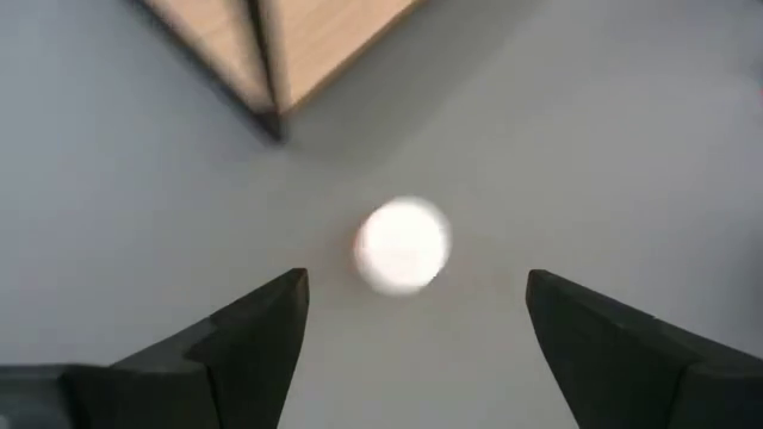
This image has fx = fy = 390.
[INFO] the white bottle cap depth along approach from the jaw tips: 7.8 centimetres.
